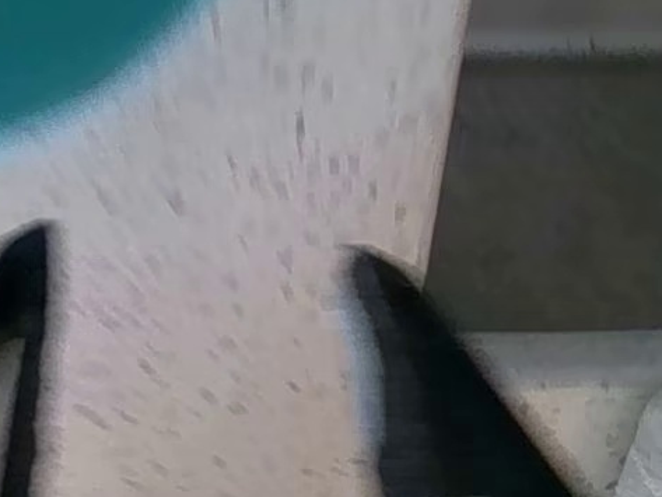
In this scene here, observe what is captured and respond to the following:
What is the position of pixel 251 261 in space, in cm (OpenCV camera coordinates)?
(-1.8, 0.3, 20.6)

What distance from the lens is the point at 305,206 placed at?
0.670 ft

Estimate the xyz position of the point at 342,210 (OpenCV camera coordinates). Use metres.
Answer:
(0.002, -0.008, 0.207)

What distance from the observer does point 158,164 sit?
0.192 meters

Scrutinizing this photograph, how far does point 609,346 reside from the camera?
24.4 cm

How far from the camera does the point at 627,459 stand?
0.236 meters

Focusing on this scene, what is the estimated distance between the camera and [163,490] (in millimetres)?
229

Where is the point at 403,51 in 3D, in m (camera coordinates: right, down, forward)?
(0.014, -0.040, 0.197)

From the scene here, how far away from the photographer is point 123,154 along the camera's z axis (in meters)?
0.190

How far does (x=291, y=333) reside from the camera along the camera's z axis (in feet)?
0.715

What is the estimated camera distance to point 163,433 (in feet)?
0.726

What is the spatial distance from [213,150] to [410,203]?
0.154 feet

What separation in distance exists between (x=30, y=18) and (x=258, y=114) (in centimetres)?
5.2

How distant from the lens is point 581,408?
244 millimetres
